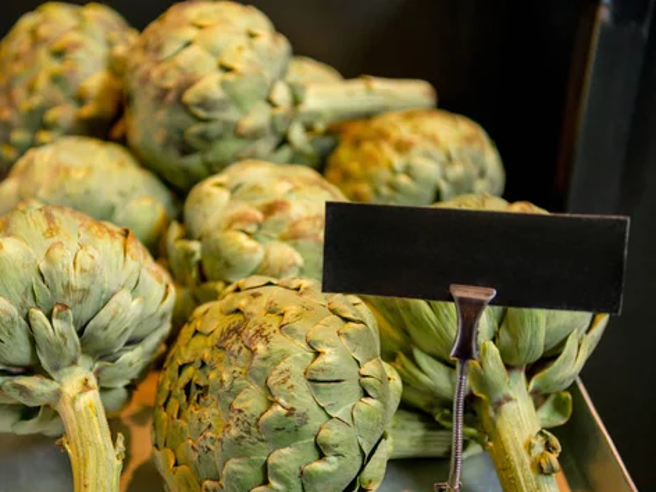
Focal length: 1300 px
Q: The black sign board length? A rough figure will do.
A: About 13 centimeters
